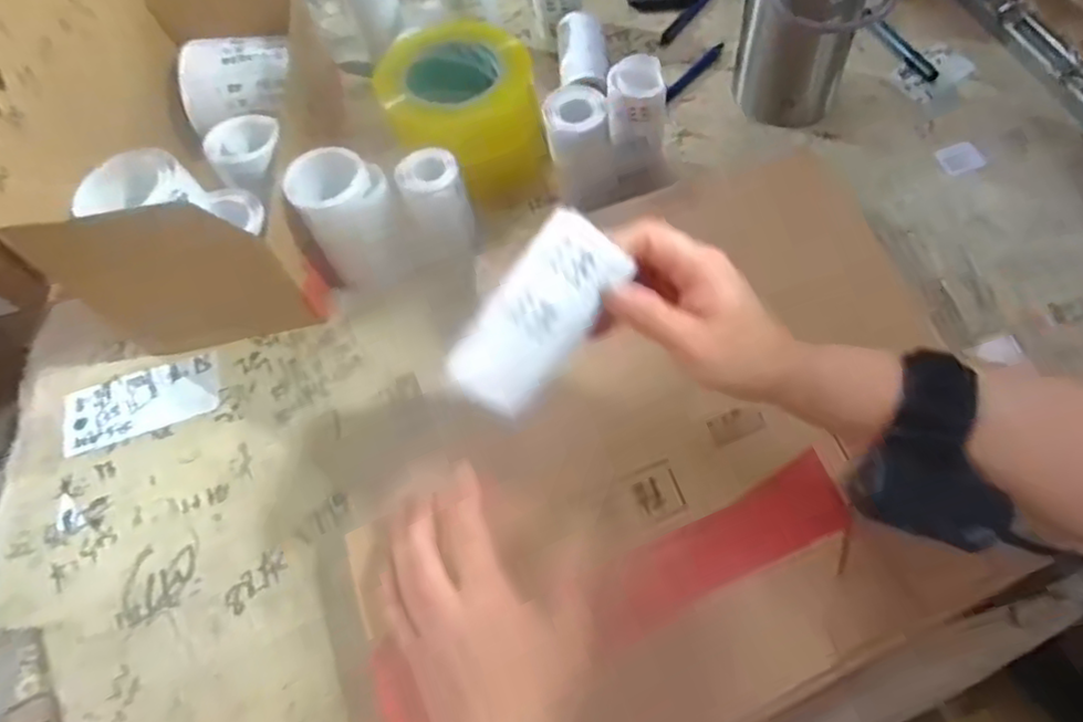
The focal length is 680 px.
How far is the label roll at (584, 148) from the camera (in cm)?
52.9
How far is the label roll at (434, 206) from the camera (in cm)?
51.4
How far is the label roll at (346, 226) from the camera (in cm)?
50.0
